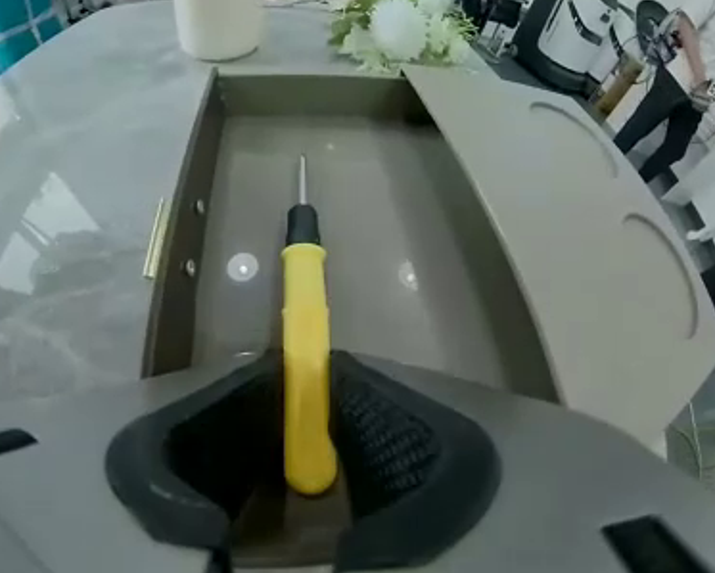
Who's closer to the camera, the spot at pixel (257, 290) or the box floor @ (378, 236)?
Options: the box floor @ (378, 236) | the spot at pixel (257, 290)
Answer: the spot at pixel (257, 290)
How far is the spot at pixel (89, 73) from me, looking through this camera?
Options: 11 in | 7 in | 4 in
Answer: 7 in
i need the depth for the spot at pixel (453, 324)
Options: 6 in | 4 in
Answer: 6 in
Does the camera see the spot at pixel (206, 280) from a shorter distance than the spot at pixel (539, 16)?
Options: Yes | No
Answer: Yes
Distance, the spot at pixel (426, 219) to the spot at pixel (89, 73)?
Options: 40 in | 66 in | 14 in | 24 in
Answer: 14 in
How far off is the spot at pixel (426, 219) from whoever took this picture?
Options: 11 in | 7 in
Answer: 7 in
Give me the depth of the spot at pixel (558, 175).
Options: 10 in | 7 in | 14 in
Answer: 7 in
